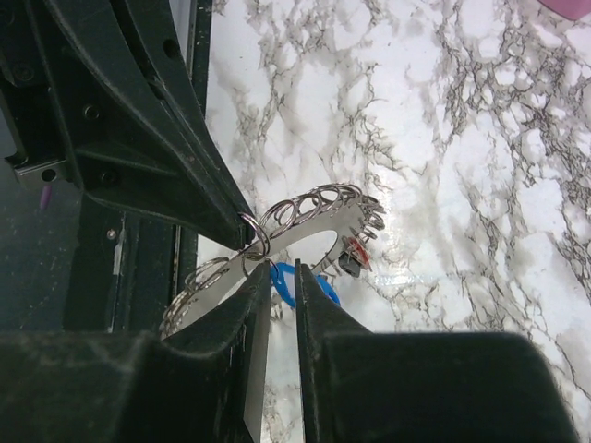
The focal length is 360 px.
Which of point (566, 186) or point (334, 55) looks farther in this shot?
point (334, 55)

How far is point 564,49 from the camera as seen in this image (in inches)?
15.88

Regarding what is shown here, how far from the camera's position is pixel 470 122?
39.4 cm

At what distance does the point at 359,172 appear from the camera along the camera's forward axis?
1.305 feet

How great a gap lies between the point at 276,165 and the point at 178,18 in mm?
301

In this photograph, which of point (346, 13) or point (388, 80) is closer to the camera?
point (388, 80)

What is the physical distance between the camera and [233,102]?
46.0 cm

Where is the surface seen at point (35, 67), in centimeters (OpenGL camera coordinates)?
(-9.6, 5.7, -13.1)

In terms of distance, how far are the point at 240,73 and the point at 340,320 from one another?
453mm

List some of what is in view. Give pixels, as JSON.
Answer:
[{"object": "blue key", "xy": [286, 286]}]

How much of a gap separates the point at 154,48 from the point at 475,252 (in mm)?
324

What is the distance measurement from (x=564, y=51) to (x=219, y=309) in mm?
494

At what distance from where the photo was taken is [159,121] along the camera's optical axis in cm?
13.2

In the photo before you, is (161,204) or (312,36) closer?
(161,204)

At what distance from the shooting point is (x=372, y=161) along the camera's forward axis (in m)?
0.40

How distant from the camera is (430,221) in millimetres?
366

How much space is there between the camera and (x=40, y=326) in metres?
0.40

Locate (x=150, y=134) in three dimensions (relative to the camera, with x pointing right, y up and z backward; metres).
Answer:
(-0.054, 0.032, -0.131)
